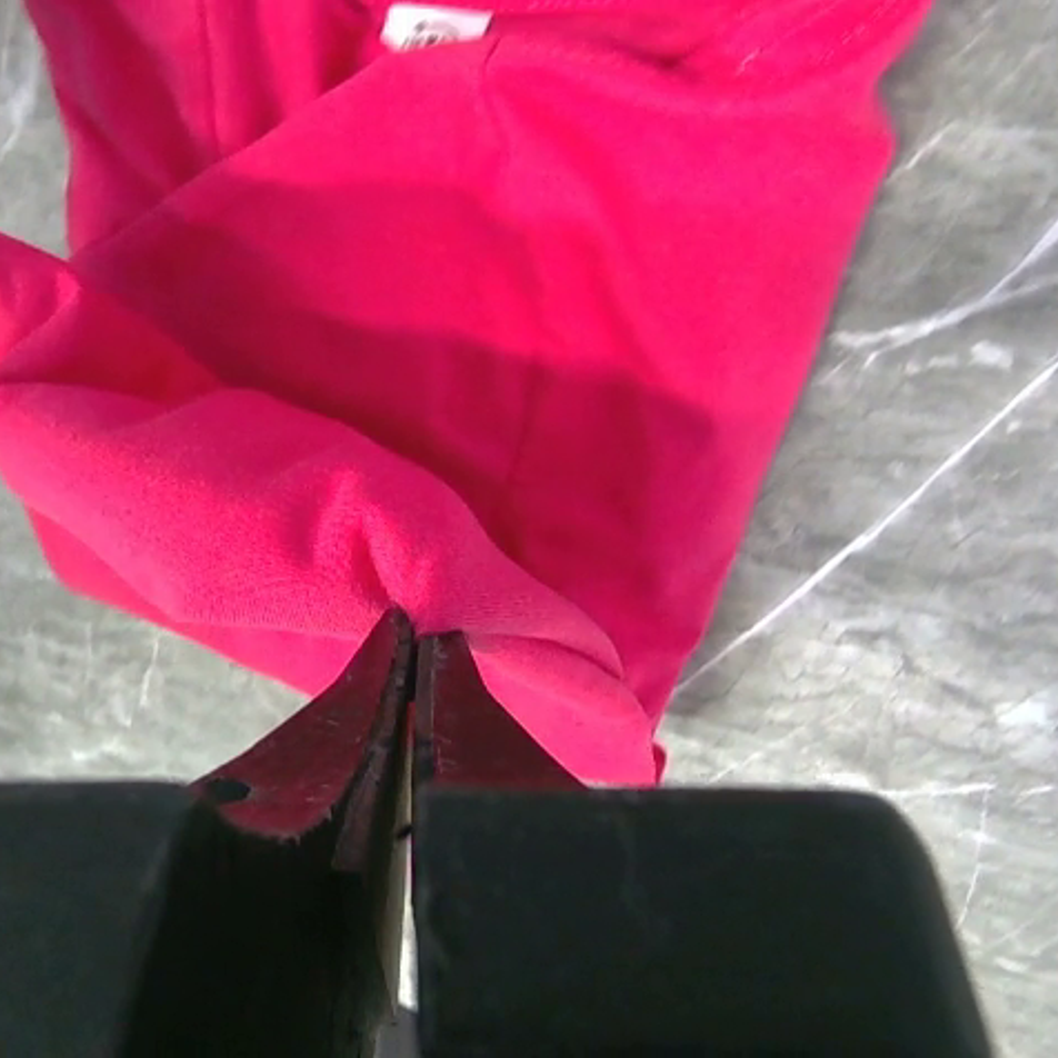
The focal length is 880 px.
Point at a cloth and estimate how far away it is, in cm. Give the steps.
Location: (441, 334)
Endpoints: (67, 134), (793, 407)
Span in pixels = √((793 - 67)² + (407 - 134)²) = 776 px
Physical span ≈ 20.1 cm
Distance = focal length × physical span / span in pixels = 880 × 20.1 / 776 = 22.8 cm
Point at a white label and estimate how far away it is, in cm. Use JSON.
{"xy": [405, 34], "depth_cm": 20.0}
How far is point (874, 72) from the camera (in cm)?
16.4
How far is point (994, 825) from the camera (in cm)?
26.1
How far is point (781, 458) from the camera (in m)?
0.225
